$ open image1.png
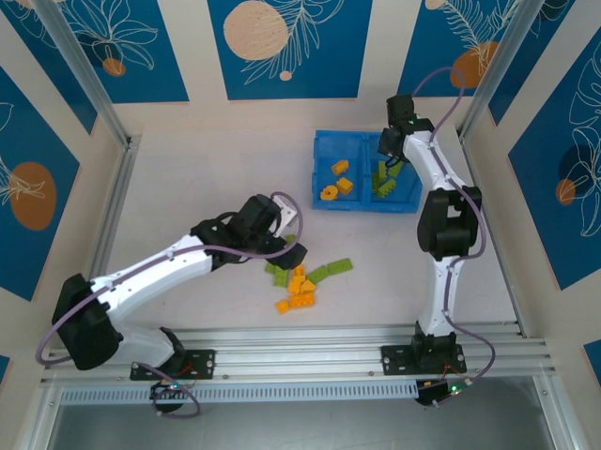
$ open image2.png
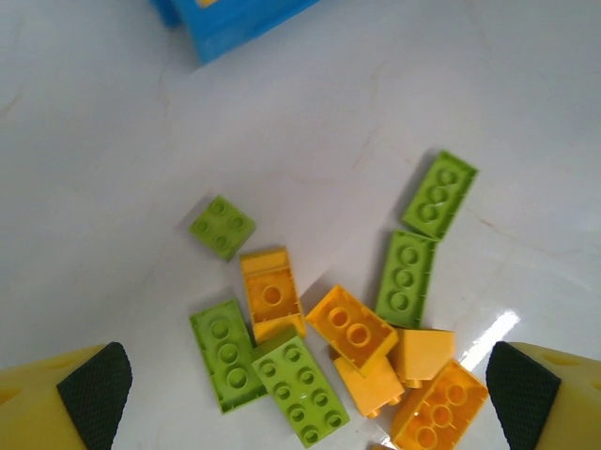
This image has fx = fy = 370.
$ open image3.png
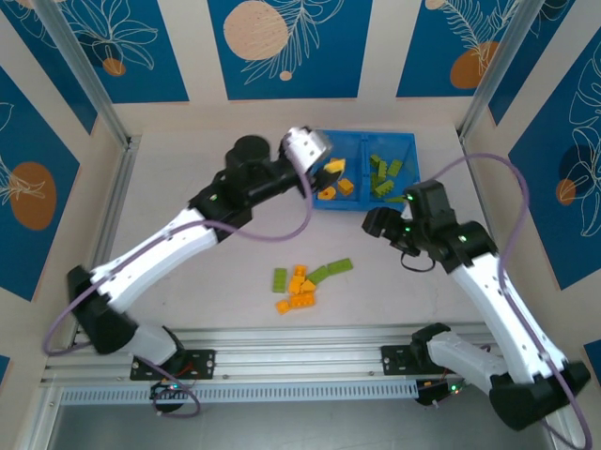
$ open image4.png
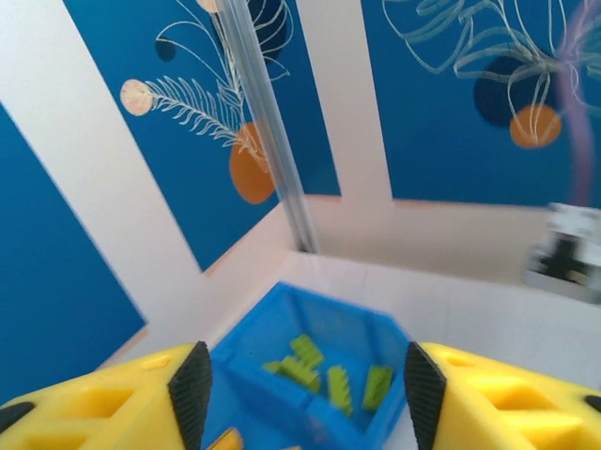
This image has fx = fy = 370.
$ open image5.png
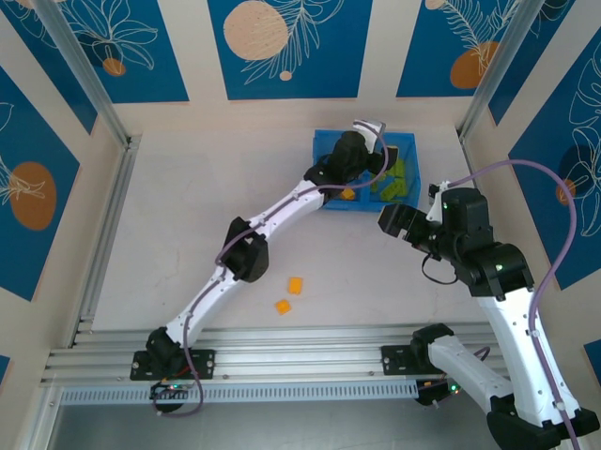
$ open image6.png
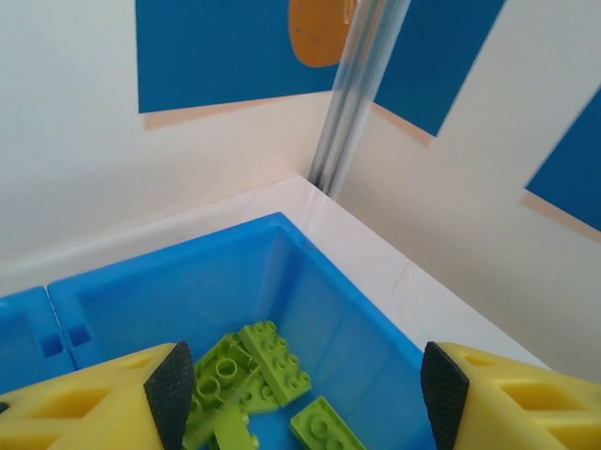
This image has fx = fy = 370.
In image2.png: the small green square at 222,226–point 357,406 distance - 14.2 cm.
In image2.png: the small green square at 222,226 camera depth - 24.2 cm.
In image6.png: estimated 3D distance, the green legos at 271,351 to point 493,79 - 34.1 cm.
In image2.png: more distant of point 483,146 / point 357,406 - Point 483,146.
